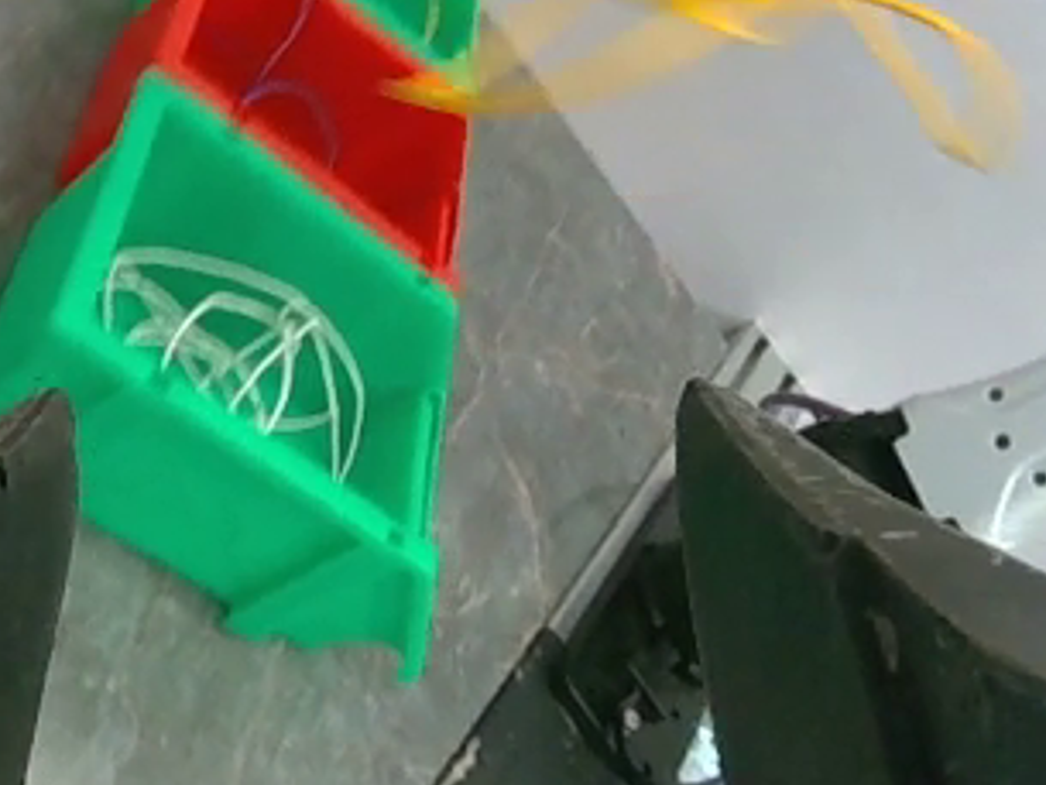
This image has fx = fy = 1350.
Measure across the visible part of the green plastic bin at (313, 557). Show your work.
Physical size: about 13.1 cm
Edges: (152, 558), (376, 237)
Size in the image = sqrt((376 - 152)^2 + (558 - 237)^2) = 391 px
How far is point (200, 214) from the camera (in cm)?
46.0
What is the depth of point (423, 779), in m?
0.465
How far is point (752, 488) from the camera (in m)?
0.120
